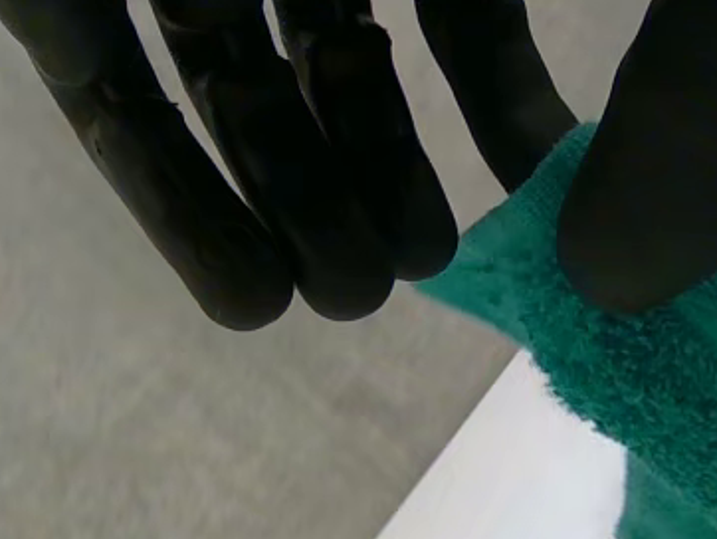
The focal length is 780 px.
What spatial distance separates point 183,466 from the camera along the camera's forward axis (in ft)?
2.294

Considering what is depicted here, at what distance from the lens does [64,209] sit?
69.0cm

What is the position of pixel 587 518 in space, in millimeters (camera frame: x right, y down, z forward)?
(161, 176, 526)

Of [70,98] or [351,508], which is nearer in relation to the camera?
[70,98]

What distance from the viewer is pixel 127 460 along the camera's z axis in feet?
2.238

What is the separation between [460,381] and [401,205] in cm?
69.7

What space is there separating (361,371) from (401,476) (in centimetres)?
11.5

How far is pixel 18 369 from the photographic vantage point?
0.661 metres

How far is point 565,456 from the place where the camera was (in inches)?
23.85

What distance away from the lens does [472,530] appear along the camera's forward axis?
2.066ft

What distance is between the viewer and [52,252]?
2.237 feet

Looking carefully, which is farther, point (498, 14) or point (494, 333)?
point (494, 333)

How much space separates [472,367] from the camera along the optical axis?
82.3cm

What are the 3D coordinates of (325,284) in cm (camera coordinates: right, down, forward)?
(-0.5, 0.3, 13.0)

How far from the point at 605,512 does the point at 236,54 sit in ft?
1.558

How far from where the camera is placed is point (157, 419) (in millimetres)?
696

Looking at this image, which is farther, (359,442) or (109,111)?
(359,442)

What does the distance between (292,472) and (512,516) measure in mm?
230

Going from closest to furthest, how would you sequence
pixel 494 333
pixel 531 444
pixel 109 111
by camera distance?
pixel 109 111 → pixel 531 444 → pixel 494 333

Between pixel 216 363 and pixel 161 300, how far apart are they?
7.5 centimetres

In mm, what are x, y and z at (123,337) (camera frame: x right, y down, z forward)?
(-203, 61, 695)

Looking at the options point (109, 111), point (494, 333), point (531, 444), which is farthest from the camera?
point (494, 333)

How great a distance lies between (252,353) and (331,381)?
0.083 metres
